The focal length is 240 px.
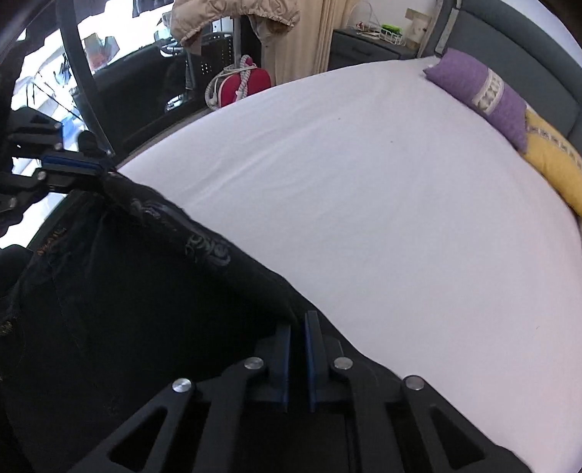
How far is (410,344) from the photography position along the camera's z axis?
0.479ft

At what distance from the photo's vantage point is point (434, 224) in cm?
20.7

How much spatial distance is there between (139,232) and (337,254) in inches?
6.60

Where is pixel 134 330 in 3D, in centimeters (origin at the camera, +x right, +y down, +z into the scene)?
(-11.5, 6.5, 13.6)

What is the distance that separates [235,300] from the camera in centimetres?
15.1

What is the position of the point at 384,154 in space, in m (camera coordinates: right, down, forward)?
(0.109, -0.097, 0.253)

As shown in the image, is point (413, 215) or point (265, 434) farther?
point (413, 215)

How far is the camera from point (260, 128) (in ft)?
0.84

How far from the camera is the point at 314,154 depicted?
237mm

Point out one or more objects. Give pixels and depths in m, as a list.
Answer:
- pants [142,298]: 0.150 m

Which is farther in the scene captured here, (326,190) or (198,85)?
(198,85)

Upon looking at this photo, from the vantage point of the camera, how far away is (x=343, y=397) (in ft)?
0.20

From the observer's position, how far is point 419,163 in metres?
0.26

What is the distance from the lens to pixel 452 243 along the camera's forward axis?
0.20 meters

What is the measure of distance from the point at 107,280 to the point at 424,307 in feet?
0.86

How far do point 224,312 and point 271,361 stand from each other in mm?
80

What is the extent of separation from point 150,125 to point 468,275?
1541mm

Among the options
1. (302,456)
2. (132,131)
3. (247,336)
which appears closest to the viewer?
(302,456)
